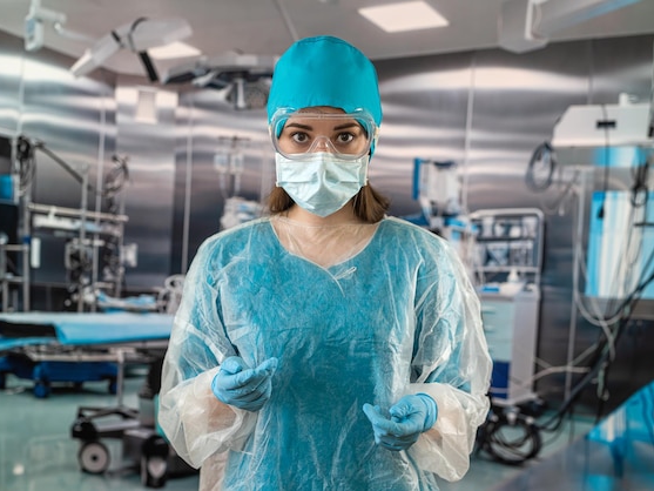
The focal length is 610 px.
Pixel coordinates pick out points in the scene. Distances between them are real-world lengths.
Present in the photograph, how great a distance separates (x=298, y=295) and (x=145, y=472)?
2.25 meters

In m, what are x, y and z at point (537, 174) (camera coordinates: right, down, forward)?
(1.86, -0.63, 5.41)

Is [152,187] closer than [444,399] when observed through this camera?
No

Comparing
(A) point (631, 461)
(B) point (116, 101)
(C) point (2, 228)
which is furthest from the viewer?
(B) point (116, 101)

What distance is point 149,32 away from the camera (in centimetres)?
342

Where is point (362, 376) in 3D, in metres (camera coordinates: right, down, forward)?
(0.06, 0.23, 1.05)

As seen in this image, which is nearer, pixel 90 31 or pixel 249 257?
pixel 249 257

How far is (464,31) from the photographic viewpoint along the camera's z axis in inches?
209

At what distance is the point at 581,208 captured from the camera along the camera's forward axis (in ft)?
17.2

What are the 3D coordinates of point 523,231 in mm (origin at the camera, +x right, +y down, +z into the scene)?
(1697, -117, 5291)

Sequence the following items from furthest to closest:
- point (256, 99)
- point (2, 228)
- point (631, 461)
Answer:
point (2, 228), point (256, 99), point (631, 461)

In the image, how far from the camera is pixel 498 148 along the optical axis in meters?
5.58

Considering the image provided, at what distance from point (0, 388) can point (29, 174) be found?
201 cm

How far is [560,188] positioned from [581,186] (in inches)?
6.6

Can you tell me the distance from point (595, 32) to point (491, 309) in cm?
259

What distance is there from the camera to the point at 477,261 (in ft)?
17.5

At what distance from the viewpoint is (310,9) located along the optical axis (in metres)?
5.07

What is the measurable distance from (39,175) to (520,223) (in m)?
4.70

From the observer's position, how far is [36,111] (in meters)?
6.07

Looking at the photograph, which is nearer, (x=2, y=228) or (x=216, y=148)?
(x=2, y=228)

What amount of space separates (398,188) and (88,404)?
3474 mm

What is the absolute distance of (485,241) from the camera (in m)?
5.44

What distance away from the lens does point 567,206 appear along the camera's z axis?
527 centimetres
